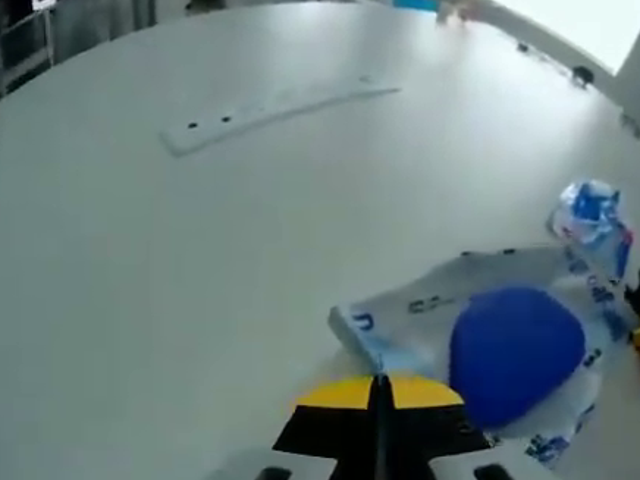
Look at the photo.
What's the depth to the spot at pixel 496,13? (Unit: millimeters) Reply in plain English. Looking through the camera, the spot at pixel 496,13 is about 1555 mm away.
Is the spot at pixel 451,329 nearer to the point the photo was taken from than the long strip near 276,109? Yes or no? Yes.
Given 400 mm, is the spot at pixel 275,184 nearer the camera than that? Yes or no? Yes.
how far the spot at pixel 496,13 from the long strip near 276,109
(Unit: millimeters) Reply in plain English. Between the spot at pixel 496,13 and the long strip near 276,109, the distance is 2350 mm.
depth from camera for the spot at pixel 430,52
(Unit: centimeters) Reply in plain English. Relative to the camera, the spot at pixel 430,52 sits at a depth of 53.5 cm.
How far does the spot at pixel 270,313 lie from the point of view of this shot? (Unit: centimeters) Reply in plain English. From where the picture was taken, the spot at pixel 270,313 is about 17.1 cm away.
